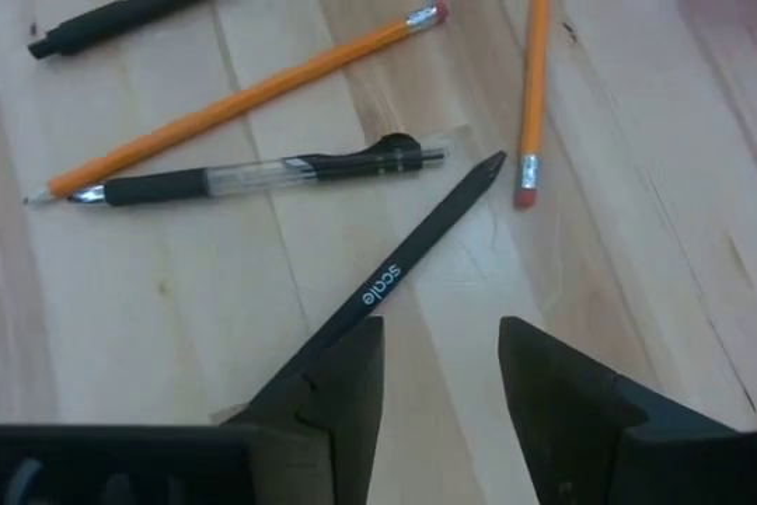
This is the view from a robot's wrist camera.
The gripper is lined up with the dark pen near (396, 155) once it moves 0.5 inches to the left and 1.2 inches up.
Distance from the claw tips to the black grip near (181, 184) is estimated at 4.8 inches.
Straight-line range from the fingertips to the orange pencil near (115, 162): 5.9 inches.
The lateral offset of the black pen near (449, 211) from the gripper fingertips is 0.3 inches to the right.
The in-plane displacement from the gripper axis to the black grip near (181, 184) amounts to 3.7 inches to the left and 0.8 inches up.
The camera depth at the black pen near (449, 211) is 6.9 inches.
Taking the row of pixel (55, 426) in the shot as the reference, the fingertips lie above it.
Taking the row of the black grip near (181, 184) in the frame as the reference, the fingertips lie below it.
